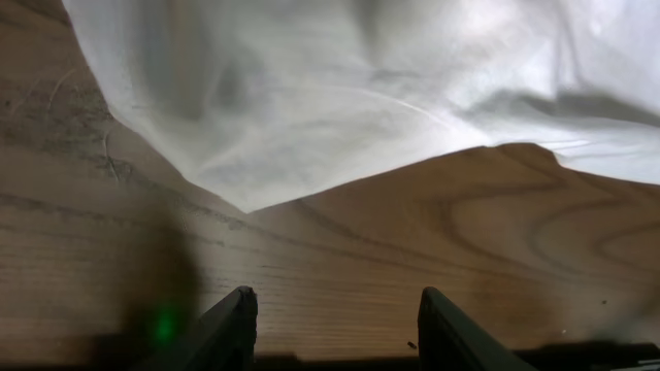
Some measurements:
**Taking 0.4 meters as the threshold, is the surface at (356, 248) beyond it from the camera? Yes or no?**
no

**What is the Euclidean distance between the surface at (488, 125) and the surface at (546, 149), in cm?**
8 centimeters

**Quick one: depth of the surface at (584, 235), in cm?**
29 centimeters

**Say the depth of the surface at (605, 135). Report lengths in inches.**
8 inches

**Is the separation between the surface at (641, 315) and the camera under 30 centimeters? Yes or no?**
no

